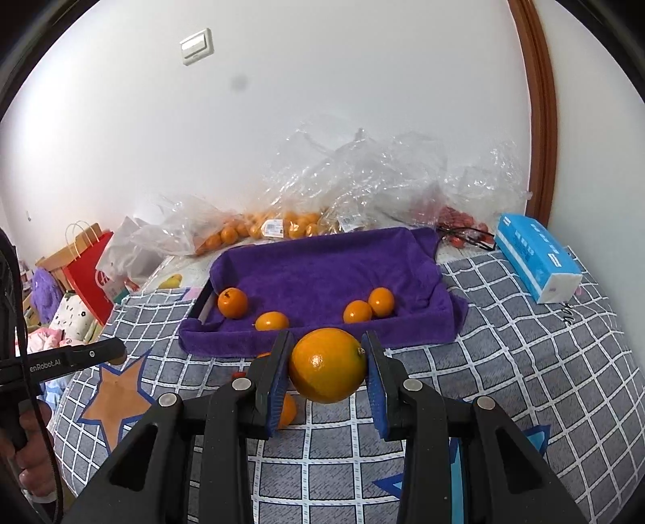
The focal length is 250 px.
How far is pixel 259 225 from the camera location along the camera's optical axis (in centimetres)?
52.4

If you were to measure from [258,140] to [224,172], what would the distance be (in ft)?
0.394

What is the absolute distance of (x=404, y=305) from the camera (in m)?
0.301

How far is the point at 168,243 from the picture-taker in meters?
0.422

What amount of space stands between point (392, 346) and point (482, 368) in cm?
10.4

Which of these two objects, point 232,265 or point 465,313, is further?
point 232,265

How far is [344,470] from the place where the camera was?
6.17 inches

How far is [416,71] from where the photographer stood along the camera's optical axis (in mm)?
365

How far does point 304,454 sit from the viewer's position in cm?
17.3

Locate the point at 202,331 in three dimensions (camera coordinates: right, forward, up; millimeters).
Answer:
(-168, 298, -75)

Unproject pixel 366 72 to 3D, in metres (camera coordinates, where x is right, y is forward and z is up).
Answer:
(0.081, 0.382, 0.418)

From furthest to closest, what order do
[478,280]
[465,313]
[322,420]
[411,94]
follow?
[411,94] > [478,280] > [465,313] > [322,420]

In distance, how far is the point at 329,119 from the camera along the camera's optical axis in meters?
0.454

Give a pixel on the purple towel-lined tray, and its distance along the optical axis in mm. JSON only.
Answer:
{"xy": [322, 262], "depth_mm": 410}

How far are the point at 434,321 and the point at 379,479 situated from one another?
0.166 m

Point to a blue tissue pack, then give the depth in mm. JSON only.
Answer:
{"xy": [536, 258], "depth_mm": 247}

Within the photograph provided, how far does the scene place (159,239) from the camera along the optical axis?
0.400 metres

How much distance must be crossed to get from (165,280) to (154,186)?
333 mm

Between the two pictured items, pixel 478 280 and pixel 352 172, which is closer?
pixel 478 280
